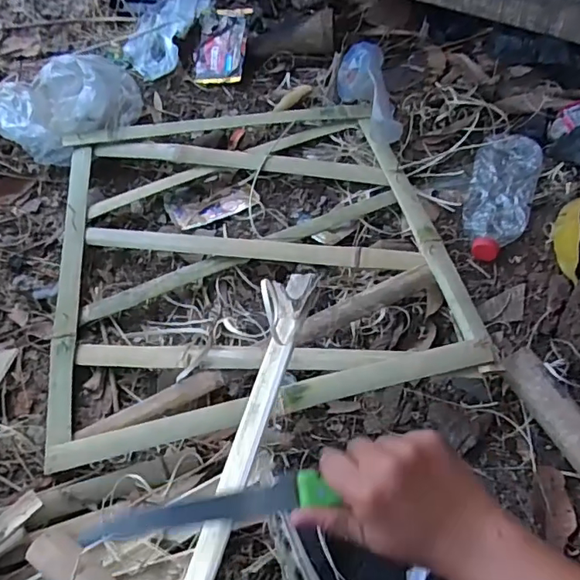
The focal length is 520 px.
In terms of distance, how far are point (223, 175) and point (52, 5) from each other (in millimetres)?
652

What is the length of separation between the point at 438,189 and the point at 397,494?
1.780 ft

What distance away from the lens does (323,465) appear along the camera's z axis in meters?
0.362

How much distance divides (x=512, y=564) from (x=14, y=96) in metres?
0.882

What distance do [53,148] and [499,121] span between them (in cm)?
69.7

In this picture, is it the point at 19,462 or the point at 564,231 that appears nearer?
the point at 19,462

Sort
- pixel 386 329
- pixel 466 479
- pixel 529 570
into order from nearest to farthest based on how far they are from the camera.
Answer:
1. pixel 529 570
2. pixel 466 479
3. pixel 386 329

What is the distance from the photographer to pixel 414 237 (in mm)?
684

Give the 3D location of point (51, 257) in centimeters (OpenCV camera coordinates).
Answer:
(-34.3, -4.6, 75.2)

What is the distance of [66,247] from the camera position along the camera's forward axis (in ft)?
2.358

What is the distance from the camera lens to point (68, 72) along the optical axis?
2.776ft

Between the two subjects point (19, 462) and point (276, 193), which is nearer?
point (19, 462)

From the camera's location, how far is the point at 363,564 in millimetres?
467

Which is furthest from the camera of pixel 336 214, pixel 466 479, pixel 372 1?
pixel 372 1

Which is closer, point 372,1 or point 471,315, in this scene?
point 471,315

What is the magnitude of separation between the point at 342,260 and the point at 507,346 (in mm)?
227

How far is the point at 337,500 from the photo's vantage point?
0.347m

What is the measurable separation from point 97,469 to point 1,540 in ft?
0.362

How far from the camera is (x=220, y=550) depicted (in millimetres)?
337

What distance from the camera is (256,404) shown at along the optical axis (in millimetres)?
369

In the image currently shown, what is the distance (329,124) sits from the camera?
0.853 m

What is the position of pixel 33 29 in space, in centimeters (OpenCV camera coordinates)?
(-52.9, -53.6, 107.9)

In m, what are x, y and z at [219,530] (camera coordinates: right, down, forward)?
(-0.046, 0.158, 0.343)
